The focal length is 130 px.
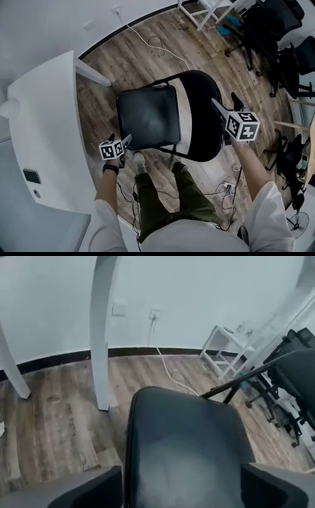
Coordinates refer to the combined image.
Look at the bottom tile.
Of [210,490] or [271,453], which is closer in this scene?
[210,490]

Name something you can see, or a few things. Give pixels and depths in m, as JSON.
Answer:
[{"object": "seat", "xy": [181, 472], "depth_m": 0.212}]

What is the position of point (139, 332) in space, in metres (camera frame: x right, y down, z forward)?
(-0.145, -0.379, 0.999)

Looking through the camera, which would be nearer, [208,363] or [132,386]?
[132,386]

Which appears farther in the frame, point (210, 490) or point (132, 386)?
point (132, 386)

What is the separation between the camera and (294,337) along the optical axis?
3.493 ft

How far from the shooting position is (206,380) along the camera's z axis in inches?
48.05

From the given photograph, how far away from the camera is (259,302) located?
1163 mm

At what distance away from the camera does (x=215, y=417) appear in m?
0.350

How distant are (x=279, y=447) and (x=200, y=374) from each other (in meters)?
1.231

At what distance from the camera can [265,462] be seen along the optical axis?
27.94 inches

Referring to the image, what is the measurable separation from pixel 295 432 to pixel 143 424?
205.3cm

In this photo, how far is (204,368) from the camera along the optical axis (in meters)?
1.364

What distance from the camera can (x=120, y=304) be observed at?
30.47 inches

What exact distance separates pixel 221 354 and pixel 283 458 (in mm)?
1609

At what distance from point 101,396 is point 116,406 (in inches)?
5.95

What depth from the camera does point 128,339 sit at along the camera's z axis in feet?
3.264

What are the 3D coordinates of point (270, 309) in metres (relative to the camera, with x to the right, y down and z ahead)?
(1.546, -1.159, 1.321)
